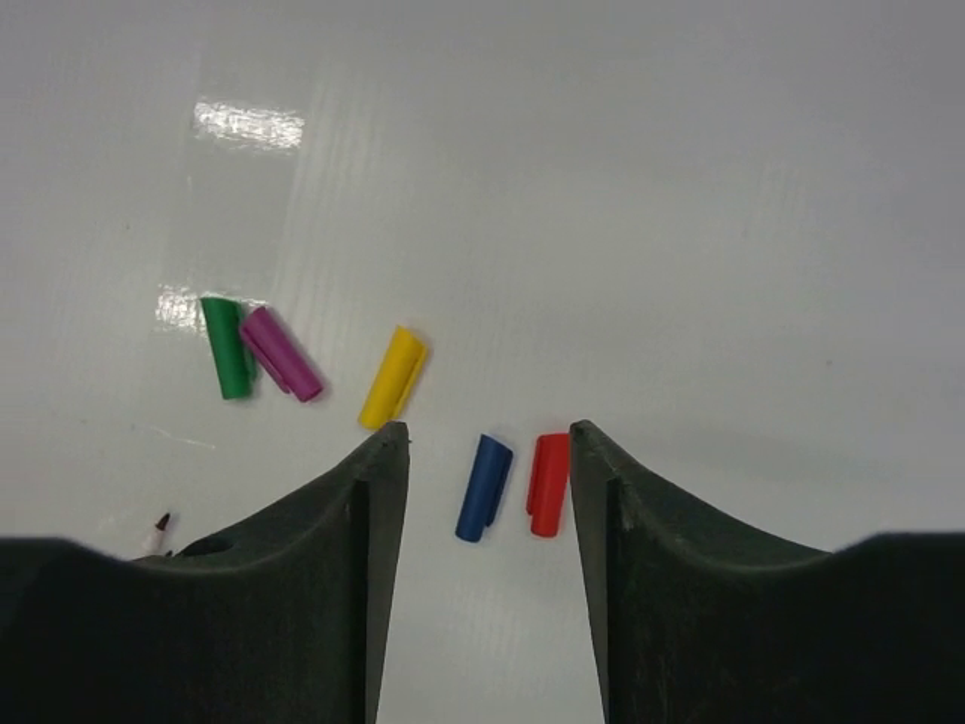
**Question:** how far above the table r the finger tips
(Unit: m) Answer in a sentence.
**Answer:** The drop is 0.088 m.

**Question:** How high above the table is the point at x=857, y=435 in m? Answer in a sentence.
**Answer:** It's 0.000 m up.

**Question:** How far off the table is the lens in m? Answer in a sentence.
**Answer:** The camera is at 0.237 m.

